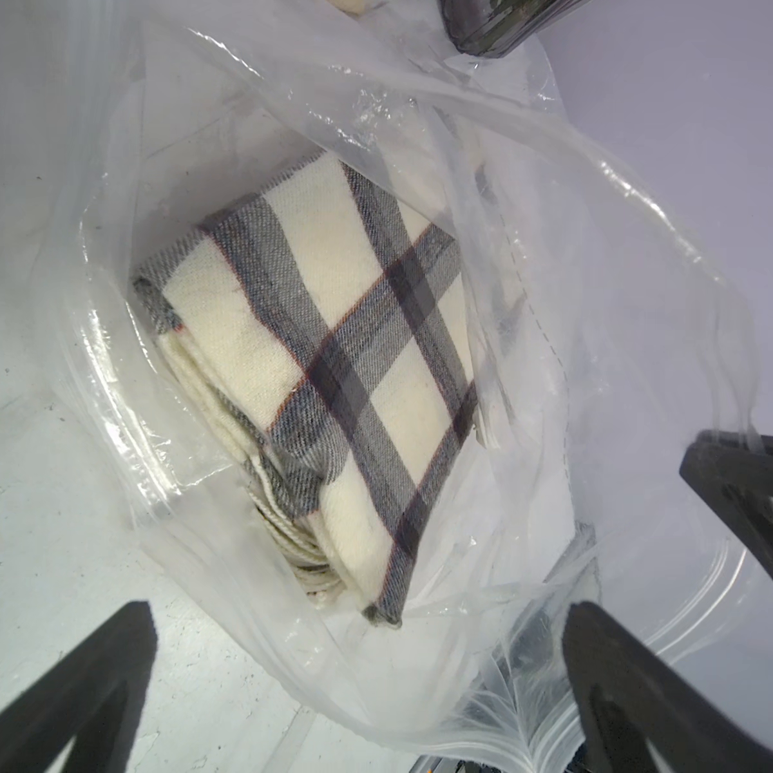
| the plaid scarf at 346,335 left/right of gripper | left |
| gripper approach offset of the plaid scarf at 346,335 | 20 centimetres |
